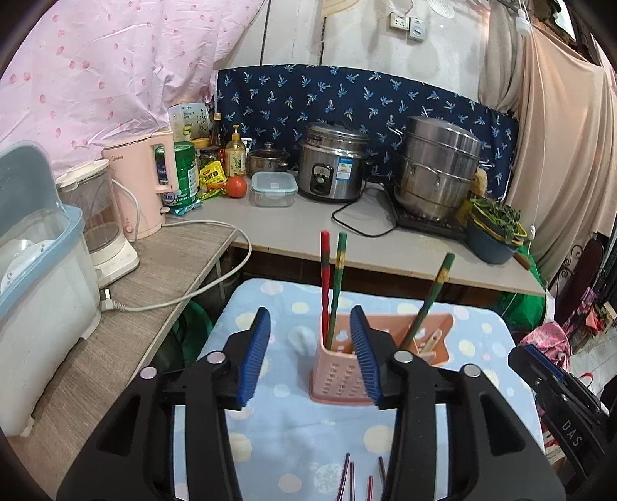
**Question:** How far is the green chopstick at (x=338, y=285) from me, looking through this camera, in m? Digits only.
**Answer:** 0.259

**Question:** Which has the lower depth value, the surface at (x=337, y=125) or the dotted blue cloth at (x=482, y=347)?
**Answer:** dotted blue cloth at (x=482, y=347)

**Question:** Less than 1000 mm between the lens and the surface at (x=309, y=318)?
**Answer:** yes

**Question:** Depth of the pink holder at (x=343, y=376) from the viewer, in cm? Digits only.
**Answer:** 25.5

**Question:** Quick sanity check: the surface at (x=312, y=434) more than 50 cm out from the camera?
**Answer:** no

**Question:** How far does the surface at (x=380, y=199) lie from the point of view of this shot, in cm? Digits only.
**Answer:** 93.4

